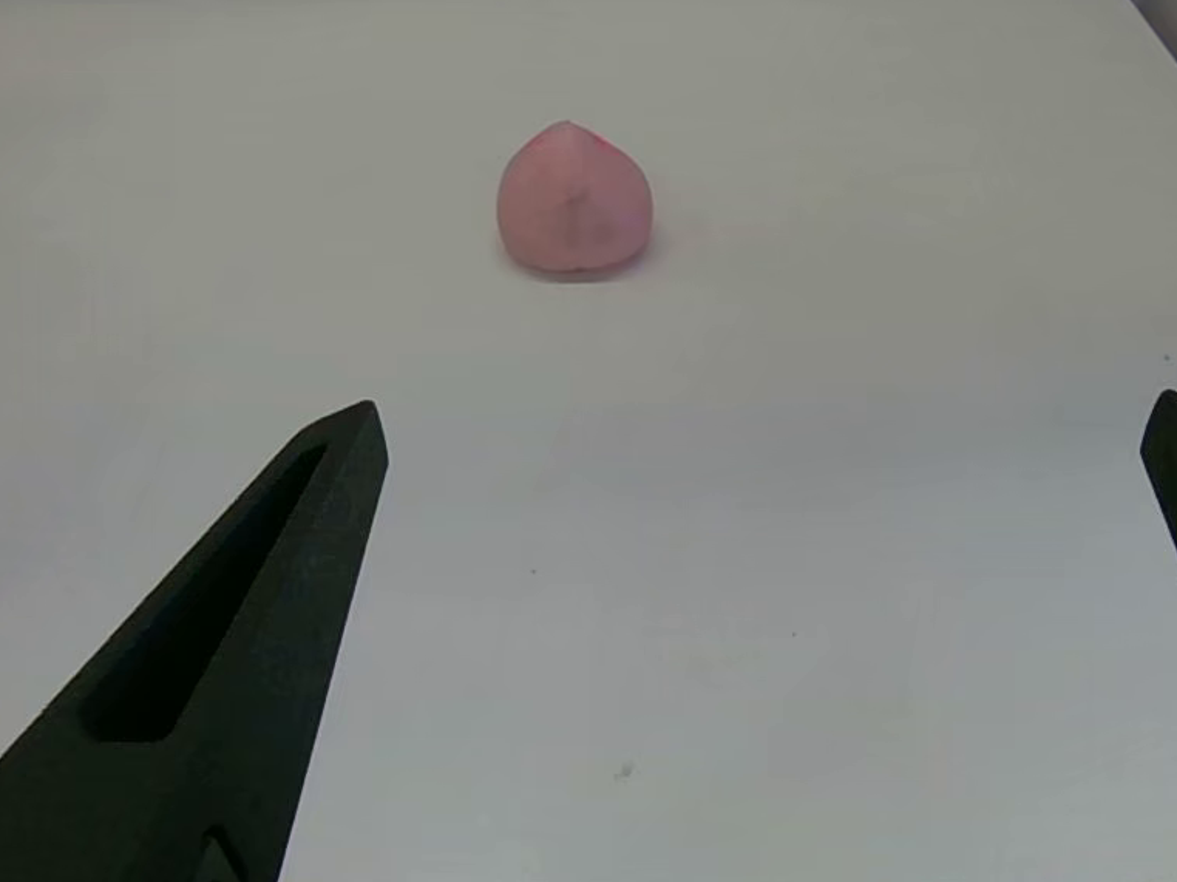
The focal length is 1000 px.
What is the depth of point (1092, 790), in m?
0.25
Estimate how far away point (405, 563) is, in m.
0.31
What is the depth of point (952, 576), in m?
0.30
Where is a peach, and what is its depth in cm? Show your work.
Location: (576, 201)
Endpoints: (496, 200), (652, 200)
Apparent size = 652 − 496 = 156 px
True size ≈ 6.4 cm
Depth = focal length × true size ÷ apparent size = 1000 × 6.4 ÷ 156 = 41.0 cm
